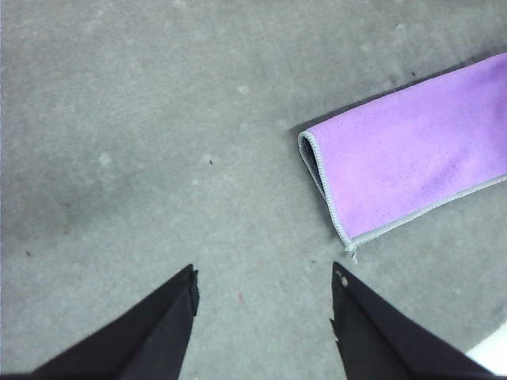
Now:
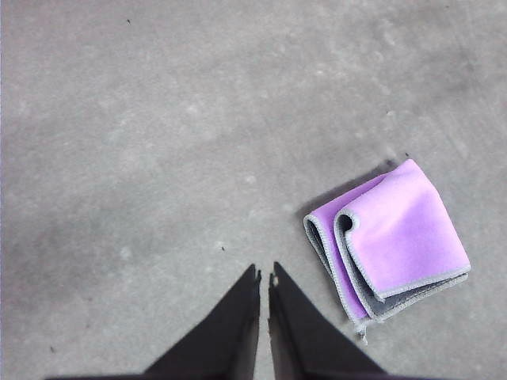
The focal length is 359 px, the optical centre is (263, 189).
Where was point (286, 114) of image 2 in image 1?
[286, 17]
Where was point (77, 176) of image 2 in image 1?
[48, 71]
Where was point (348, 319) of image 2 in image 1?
[337, 238]
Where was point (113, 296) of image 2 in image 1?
[93, 203]
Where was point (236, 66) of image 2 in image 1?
out of view
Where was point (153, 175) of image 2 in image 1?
[134, 76]
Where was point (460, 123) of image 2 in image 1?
[473, 43]
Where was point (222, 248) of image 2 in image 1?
[209, 162]
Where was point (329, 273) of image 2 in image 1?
[322, 193]
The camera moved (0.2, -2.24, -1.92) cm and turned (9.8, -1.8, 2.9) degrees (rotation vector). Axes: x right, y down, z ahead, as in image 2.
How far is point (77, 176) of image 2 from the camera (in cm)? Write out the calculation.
Same point in image 1: (48, 71)
Lens distortion: small
With the camera's turn undone = (48, 71) rotated by (-9.8, 1.8, -2.9) degrees = (67, 147)
Parallax in y = 147 - 176 = -29 px
Pixels from centre = 147 - 189 = -42 px
Depth = (focal length × move down - pixels from centre × move ahead) / parallax = (359 × (-2.24) - (-42) × (-1.92)) / (-29) = (-804.16 - 80.64) / (-29) = -884.8 / (-29) = 30.5 cm
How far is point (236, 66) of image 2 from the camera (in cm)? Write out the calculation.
Same point in image 1: out of view, so can't triangulate
Depth by eye ≈ 37.8 cm
